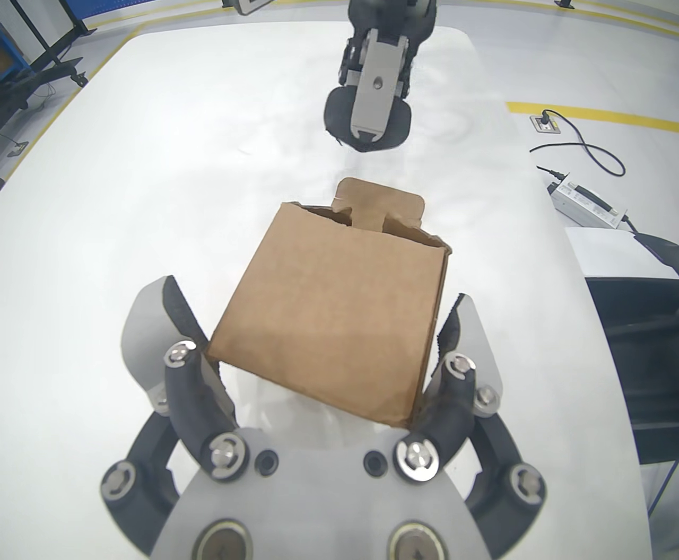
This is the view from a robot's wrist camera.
Of pixel (462,391) and pixel (518,367), which lies nearer to the camera?
pixel (462,391)
Which object has the greater depth, pixel (589,416) or pixel (583,184)?
pixel (583,184)
Find the distance between pixel (583,184) and pixel (518,367). (Unit: cm) Digits only.
133.5
How far does pixel (589,416) sit from pixel (462,391)? (Unit: cm) Digits only.
16.0
How far is pixel (275,58) located from pixel (187,124)? (Unit: cm) Digits only.
17.6
Of the two, pixel (297,292) and pixel (275,58), which is closest to the camera?
pixel (297,292)
Estimate depth: pixel (187,124). (Unit: cm) Digits only.
29.0
